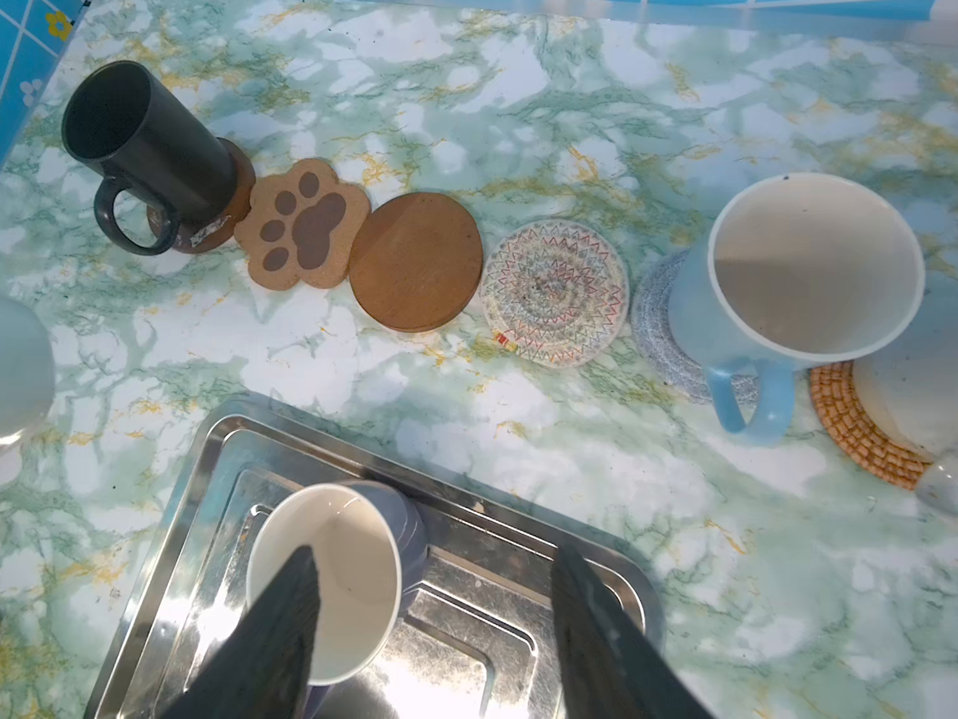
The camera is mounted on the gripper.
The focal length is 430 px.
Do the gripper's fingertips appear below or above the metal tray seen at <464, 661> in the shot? above
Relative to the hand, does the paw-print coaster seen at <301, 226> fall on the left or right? left
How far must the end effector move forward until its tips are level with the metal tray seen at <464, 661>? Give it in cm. 9.5
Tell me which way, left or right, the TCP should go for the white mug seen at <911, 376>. right
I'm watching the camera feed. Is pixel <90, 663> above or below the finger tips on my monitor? below
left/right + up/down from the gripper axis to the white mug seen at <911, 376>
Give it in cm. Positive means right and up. 24.4, -3.1
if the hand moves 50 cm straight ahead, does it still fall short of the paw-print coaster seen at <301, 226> no
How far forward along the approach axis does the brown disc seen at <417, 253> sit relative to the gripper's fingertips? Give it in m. 0.271
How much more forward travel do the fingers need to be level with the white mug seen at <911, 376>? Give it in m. 0.121
